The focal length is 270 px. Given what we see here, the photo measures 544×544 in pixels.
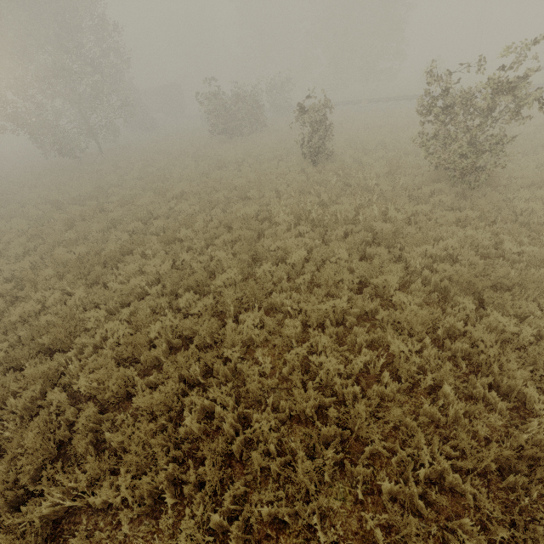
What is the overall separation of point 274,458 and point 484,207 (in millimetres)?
8545

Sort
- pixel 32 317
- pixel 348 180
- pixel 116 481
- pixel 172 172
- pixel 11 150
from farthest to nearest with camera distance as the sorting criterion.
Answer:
1. pixel 11 150
2. pixel 172 172
3. pixel 348 180
4. pixel 32 317
5. pixel 116 481

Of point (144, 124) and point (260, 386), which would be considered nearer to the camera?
point (260, 386)

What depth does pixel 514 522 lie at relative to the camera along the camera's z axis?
123 inches

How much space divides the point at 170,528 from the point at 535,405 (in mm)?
5188

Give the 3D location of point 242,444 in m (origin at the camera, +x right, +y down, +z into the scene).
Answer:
(-0.45, 2.65, 4.19)

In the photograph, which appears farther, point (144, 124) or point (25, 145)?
point (25, 145)

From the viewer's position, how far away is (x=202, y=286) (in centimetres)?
766

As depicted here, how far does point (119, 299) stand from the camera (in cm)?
719

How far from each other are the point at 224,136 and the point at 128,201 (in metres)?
13.7

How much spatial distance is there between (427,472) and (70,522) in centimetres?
488

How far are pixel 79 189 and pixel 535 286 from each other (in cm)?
2117

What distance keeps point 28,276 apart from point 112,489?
788 centimetres

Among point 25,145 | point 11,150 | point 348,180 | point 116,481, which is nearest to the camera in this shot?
point 116,481

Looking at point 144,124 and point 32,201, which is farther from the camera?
point 144,124

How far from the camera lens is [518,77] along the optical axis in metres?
7.31

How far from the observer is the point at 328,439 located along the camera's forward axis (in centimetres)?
408

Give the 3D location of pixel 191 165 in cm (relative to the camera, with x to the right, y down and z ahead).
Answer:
(-546, -725, 1848)

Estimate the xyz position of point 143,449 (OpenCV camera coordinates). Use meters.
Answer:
(-1.98, 2.72, 4.18)

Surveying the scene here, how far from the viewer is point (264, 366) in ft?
17.3

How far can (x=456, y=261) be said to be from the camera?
6.79m
